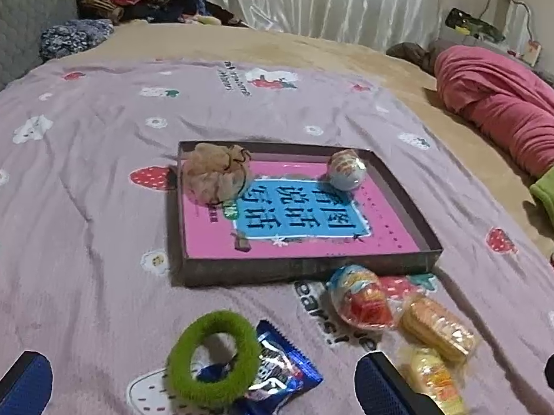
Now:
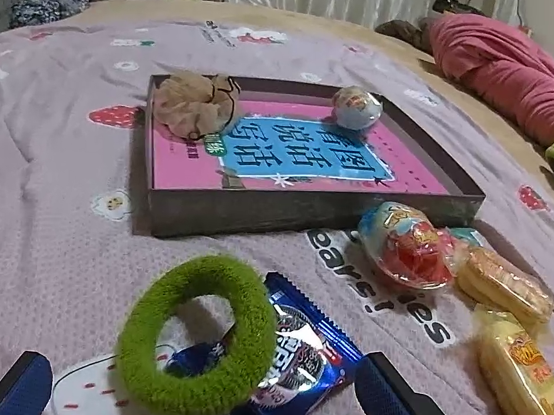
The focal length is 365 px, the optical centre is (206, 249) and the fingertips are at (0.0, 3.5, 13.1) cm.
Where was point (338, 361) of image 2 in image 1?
[299, 376]
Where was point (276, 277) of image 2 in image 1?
[265, 323]
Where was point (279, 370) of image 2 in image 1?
[262, 380]
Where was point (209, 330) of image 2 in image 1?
[222, 355]
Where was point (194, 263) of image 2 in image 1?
[214, 314]
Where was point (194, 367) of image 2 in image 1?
[214, 377]
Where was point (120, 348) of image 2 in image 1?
[169, 365]
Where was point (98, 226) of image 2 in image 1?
[147, 279]
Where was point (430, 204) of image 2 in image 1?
[395, 257]
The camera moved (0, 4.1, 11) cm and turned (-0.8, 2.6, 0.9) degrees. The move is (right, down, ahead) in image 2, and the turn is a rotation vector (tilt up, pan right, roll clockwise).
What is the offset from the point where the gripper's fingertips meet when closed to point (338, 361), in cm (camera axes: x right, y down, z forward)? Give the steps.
Same point in image 1: (299, 376)
Lens distortion: noticeable, but triangulation still works here
Corrected for the turn = (299, 376) rotated by (0.8, -2.6, -0.9) degrees = (283, 368)
Disparity in x = 283 - 338 = -55 px
Pixels from centre = 283 - 206 = 77 px
Depth = (focal length · move right - pixels from centre · move ahead) / disparity = (365 · 0 - 77 · 11) / (-55) = (0 - 847) / (-55) = -847 / (-55) = 15.4 cm
Right of the camera ≈ 6.1 cm
Down from the camera ≈ 5.1 cm
Offset = (right, down, depth) - fingertips = (6.1, 5.1, 15.4) - (0.0, 3.5, 13.1) = (6.1, 1.6, 2.3) cm
Between the fingers? no
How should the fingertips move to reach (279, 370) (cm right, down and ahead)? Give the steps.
Same point in image 1: (262, 380)
Lens distortion: small
Corrected for the turn = (262, 380) rotated by (0.8, -2.6, -0.9) degrees = (247, 373)
Disparity in x = 247 - 279 = -32 px
Pixels from centre = 247 - 206 = 41 px
Depth = (focal length · move right - pixels from centre · move ahead) / disparity = (365 · 0 - 41 · 11) / (-32) = (0 - 451) / (-32) = -451 / (-32) = 14.1 cm
Right of the camera ≈ 3.0 cm
Down from the camera ≈ 4.9 cm
Offset = (right, down, depth) - fingertips = (3.0, 4.9, 14.1) - (0.0, 3.5, 13.1) = (3.0, 1.4, 1.0) cm
Between the fingers? maybe
